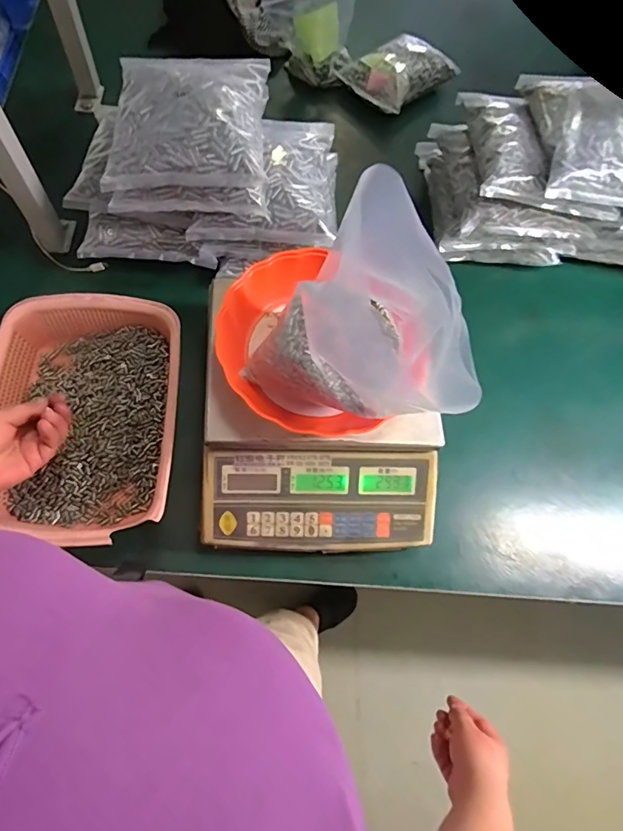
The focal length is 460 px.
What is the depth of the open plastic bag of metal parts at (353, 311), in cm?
38.4
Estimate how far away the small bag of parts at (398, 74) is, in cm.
78.8
